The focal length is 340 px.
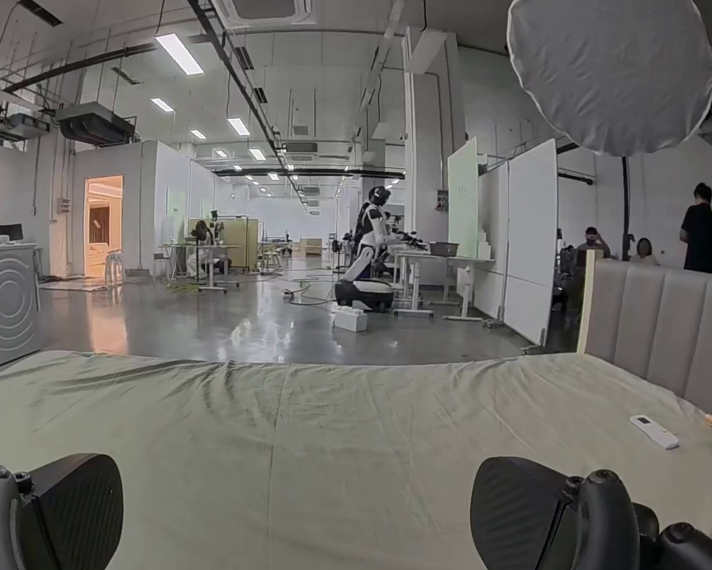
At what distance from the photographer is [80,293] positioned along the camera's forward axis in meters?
4.436

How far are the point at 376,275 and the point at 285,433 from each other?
395.4 cm

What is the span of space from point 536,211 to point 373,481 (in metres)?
3.033

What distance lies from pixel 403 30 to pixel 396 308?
5.239 m

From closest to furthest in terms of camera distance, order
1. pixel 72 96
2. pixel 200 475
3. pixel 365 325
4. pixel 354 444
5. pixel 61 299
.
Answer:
pixel 200 475, pixel 354 444, pixel 365 325, pixel 61 299, pixel 72 96

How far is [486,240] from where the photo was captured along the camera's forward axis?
4.066 m

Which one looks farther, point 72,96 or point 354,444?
point 72,96

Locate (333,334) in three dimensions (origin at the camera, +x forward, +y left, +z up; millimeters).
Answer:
(3206, 208, -459)

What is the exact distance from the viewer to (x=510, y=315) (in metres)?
3.389

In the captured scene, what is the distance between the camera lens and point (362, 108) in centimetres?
705.7

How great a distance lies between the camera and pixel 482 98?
6.561 metres

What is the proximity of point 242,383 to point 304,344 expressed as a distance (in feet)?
6.781

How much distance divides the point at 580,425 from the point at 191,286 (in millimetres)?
5579

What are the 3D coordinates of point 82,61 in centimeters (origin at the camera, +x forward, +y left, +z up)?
(337.8, 398.3, 354.4)

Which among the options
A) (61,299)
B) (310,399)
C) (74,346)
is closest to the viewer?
(310,399)

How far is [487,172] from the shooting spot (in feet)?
13.060

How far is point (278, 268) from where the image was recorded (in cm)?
688.0

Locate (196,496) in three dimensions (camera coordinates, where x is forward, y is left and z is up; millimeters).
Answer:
(396, 217, -306)

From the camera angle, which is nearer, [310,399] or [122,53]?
[310,399]

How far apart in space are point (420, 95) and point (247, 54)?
3585 millimetres

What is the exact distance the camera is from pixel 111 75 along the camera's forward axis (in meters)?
4.944

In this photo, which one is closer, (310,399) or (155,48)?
(310,399)

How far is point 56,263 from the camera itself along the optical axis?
5261mm
